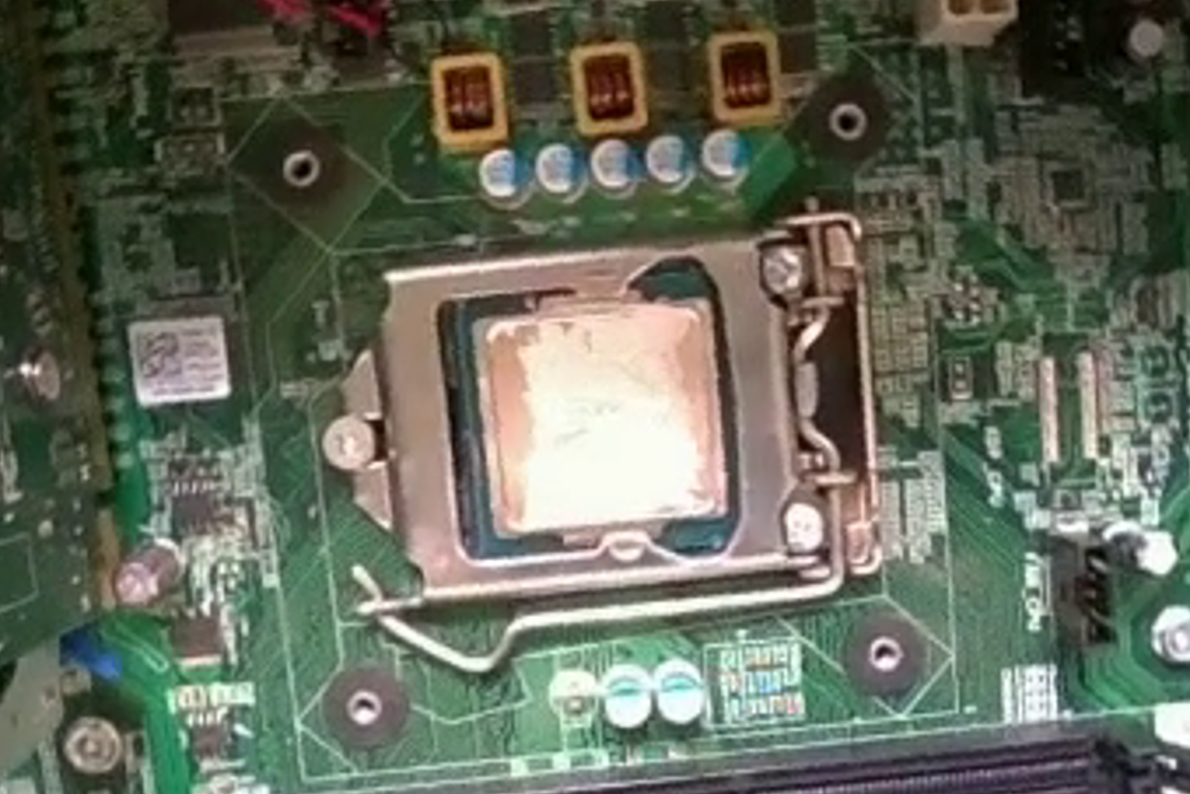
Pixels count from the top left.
To pick up the square silver processor at pixel <600, 390>, how wide is it across, in millimetres? About 32 millimeters
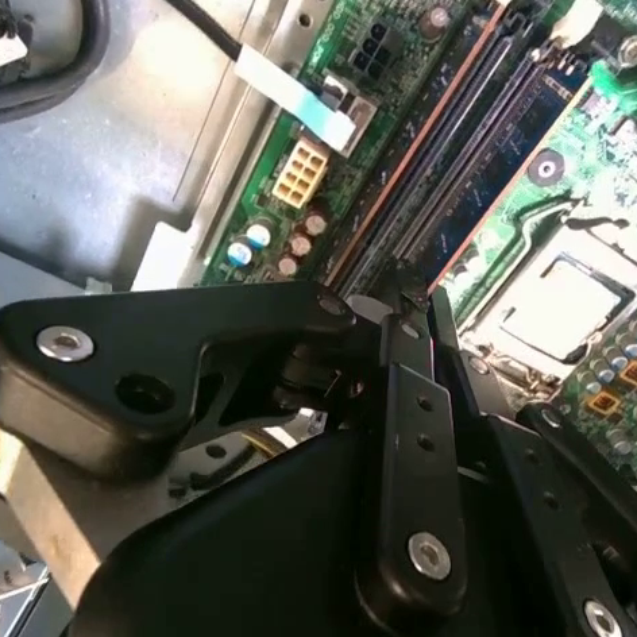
To pick up the square silver processor chip at pixel <568, 290>, how wide is it across, in millimetres? About 56 millimeters
